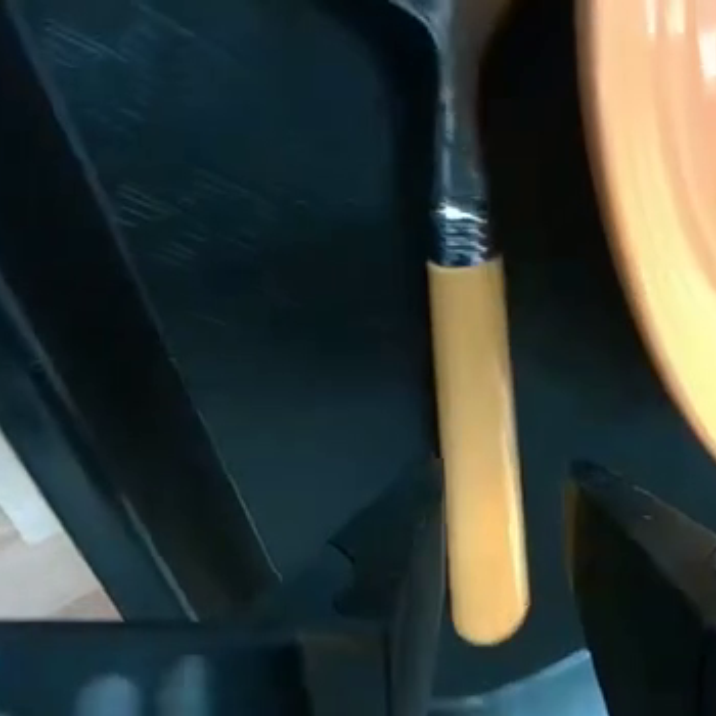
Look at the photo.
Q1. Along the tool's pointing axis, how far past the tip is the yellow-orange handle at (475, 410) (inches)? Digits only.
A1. 0.6

